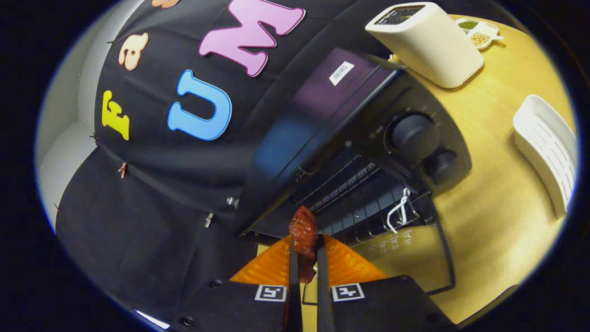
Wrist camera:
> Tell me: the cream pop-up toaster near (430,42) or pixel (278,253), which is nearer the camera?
Pixel (278,253).
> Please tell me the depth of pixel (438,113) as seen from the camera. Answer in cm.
10.3 centimeters.
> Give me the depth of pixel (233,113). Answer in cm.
71.6 centimeters.
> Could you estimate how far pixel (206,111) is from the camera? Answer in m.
0.699 meters.
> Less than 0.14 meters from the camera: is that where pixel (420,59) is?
No.
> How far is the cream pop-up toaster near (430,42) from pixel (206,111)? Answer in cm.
79.5 centimeters.
